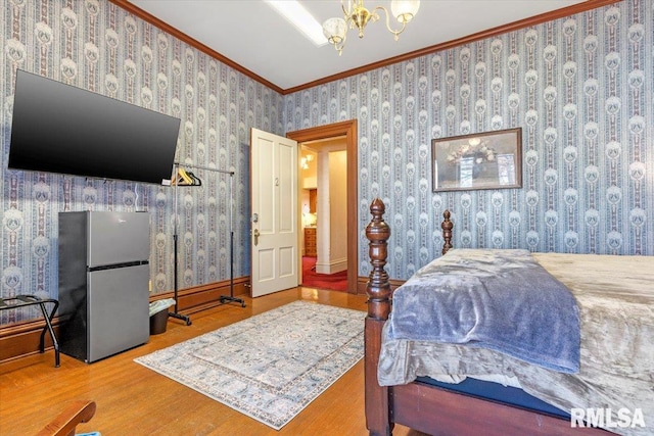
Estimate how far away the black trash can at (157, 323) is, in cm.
276.8
